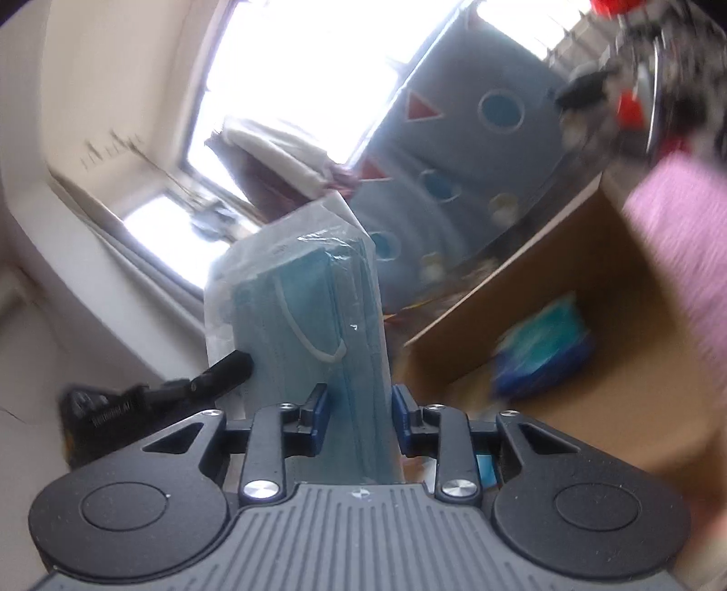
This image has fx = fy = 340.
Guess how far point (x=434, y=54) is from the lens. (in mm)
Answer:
The depth is 1172 millimeters.
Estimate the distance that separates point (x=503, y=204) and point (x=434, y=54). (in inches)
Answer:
About 31.7 inches, straight-line.
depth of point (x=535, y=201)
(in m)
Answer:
Around 1.447 meters.
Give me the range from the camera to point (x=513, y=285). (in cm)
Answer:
Close to 34.0 centimeters.
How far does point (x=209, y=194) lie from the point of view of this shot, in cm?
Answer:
About 199.5 centimeters from the camera.
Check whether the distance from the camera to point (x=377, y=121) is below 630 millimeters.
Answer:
no
